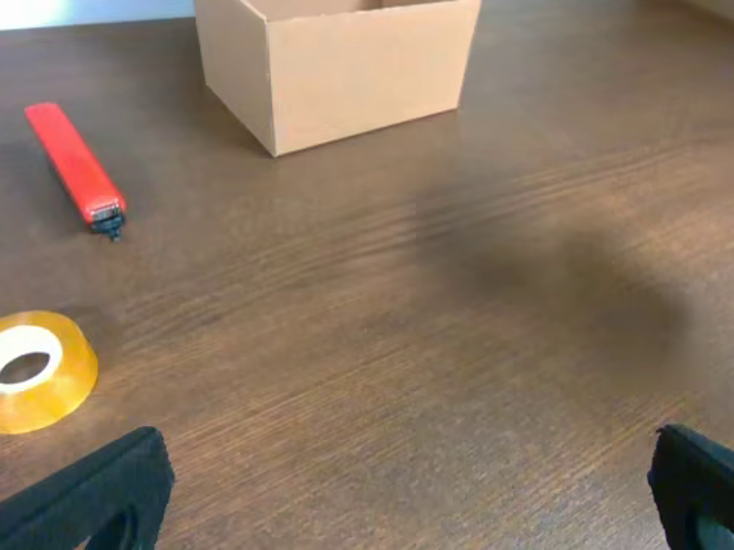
1. The container at pixel (341, 71) is fixed in place; which horizontal direction should the tape roll at pixel (19, 372) be shifted to reach it?
right
2. In the image, does the tape roll at pixel (19, 372) appear up or down from the container at pixel (341, 71)?
down
3. which direction in depth does the tape roll at pixel (19, 372) travel to get to the container at pixel (341, 71): farther from the camera or closer to it?
farther
